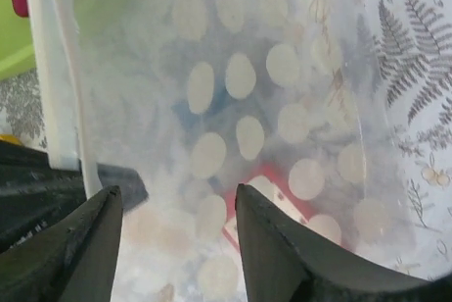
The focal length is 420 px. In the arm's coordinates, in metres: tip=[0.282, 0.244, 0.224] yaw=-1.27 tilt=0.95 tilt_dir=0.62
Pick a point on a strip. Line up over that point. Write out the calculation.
Strip: pixel (55, 50)
Spot straight below the gripper: (287, 165)
Offset right in the image ≈ -0.051 m
Offset up in the image ≈ 0.056 m
Image right, in the arm's axes = (cos(yaw), sin(yaw)) = (cos(-1.27), sin(-1.27)) = (0.296, -0.955)
Image up, in the arm's axes = (-sin(yaw), cos(yaw)) = (0.955, 0.296)
Move = offset right × image right + offset up × image up = -0.051 × (0.296, -0.955) + 0.056 × (0.955, 0.296) = (0.038, 0.065) m
New position = tip + move = (0.282, 0.244) + (0.038, 0.065) = (0.320, 0.309) m
Distance to move = √(0.038² + 0.065²) = 0.075 m
Lined up already (within 0.02 m)? 0.075 ≥ 0.02, so no
